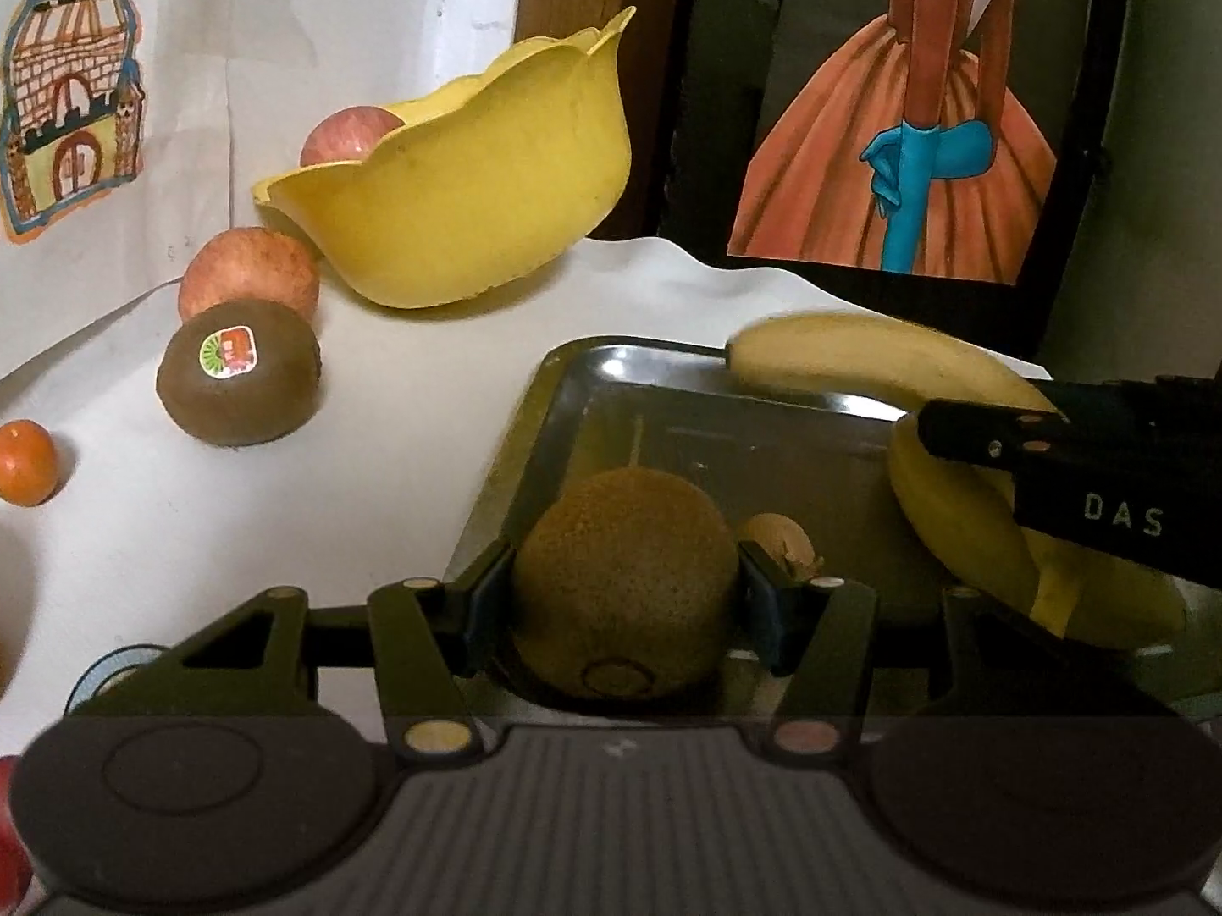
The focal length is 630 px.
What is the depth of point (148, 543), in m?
0.159
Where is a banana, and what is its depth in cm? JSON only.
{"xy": [1090, 597], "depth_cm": 14.5}
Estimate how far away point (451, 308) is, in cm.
33.1
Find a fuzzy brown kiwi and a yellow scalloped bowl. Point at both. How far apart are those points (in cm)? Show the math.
Fuzzy brown kiwi: pixel (624, 577), depth ≈ 12.1 cm
Yellow scalloped bowl: pixel (511, 161), depth ≈ 24.1 cm
Gap in the image plane ≈ 14.2 cm
Depth gap = 24.1 - 12.1 = 12.0 cm
Straight-line distance = sqrt(gap in the image plane^2 + depth gap^2) = sqrt(14.2^2 + 12.0^2) = 18.6 cm
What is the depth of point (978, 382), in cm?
18.2
